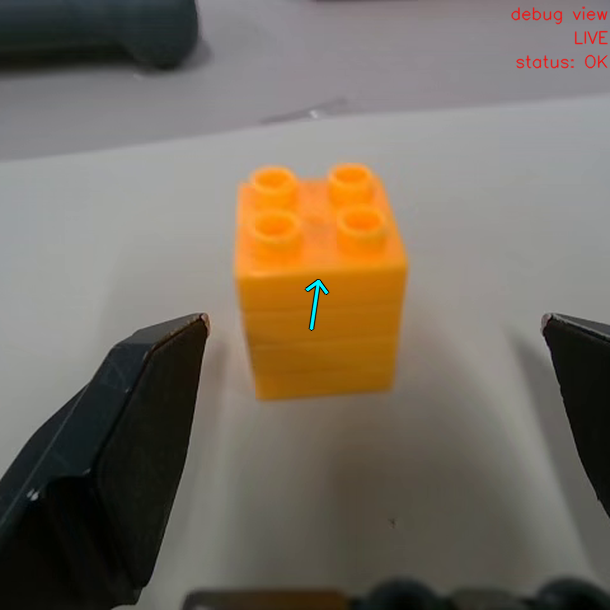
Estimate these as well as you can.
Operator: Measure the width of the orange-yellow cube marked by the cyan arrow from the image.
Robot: 31 mm
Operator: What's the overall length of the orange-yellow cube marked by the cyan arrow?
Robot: 48 mm
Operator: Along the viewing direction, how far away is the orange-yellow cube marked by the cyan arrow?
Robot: 93 mm
